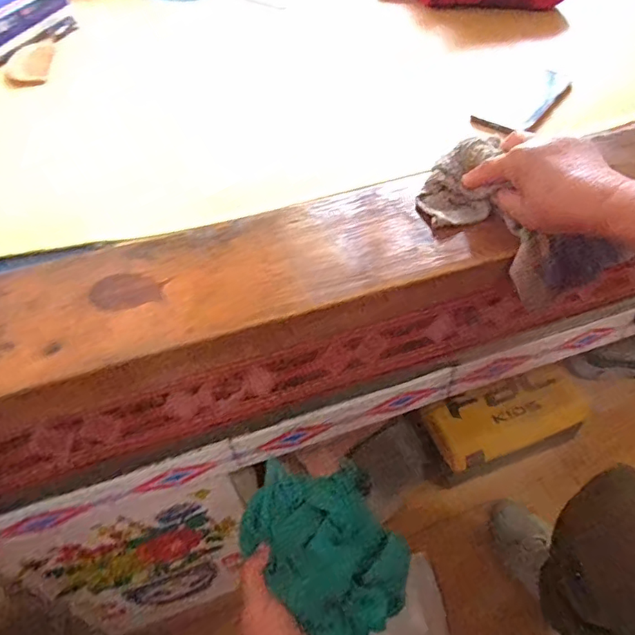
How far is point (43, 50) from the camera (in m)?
0.724
